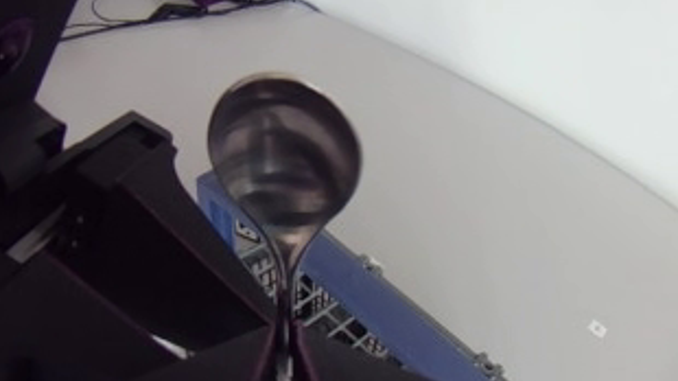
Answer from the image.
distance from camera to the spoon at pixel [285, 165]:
10.9 cm
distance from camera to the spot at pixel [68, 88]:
69.2 cm
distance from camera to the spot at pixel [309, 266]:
19.4 cm
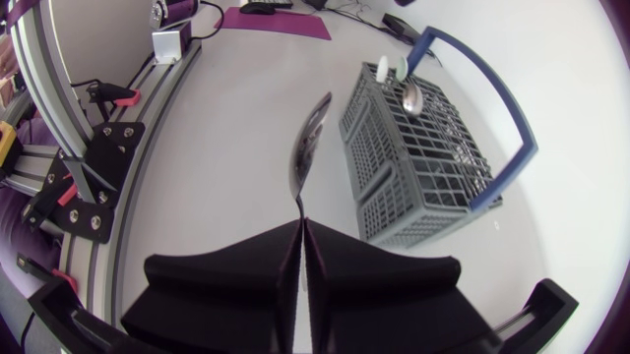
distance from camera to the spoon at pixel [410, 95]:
20.9 cm
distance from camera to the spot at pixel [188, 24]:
31.6 cm
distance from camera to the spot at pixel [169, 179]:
24.3 cm
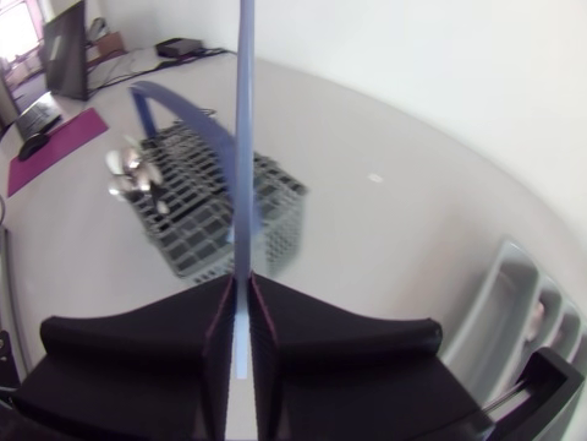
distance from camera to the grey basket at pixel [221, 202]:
25.4 cm
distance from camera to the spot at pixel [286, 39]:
71.5 cm
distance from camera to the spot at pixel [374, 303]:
32.2 cm
